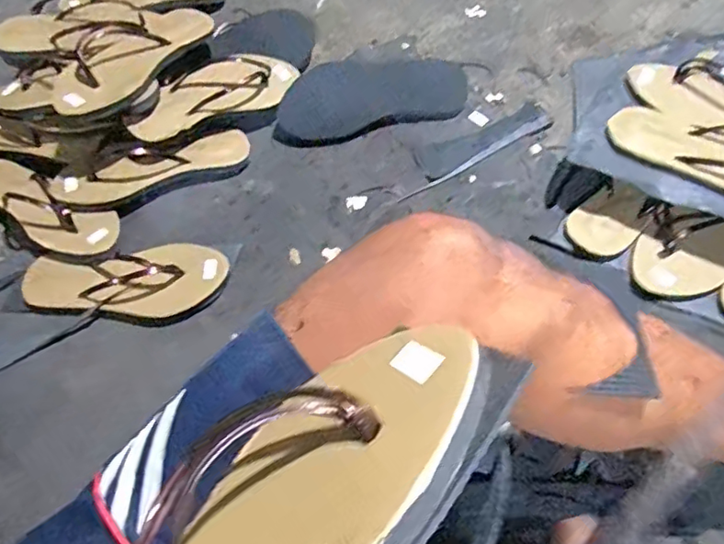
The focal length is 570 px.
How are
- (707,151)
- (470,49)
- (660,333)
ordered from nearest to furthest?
1. (660,333)
2. (707,151)
3. (470,49)

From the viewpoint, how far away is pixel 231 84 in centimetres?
72.6

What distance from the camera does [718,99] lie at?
64.8 cm

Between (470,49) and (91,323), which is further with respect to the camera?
(470,49)

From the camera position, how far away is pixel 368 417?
0.214 meters

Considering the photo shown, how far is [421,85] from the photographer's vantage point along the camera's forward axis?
788mm

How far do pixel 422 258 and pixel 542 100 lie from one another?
1.826 ft

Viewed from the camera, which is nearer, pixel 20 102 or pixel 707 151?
pixel 707 151

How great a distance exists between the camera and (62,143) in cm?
73.1

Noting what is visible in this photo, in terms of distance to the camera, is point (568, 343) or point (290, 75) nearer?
point (568, 343)

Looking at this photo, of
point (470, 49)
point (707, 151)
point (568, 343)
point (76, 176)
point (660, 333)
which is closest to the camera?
point (568, 343)

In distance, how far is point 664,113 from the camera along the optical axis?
64.2 cm

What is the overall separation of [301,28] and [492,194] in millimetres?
382

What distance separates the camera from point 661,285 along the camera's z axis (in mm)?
623

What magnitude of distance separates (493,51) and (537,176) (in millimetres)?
233

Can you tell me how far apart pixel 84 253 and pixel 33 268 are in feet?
0.198

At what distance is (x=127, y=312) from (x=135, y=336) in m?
0.030

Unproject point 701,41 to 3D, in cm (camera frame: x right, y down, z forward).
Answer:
(46.1, -31.2, 77.5)

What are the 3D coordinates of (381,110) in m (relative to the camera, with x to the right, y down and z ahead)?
(0.027, -0.217, 0.770)

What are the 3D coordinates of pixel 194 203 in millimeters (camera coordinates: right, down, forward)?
(-213, -87, 726)

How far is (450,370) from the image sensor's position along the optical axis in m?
0.208

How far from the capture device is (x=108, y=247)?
680mm

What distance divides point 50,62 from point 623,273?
760 mm
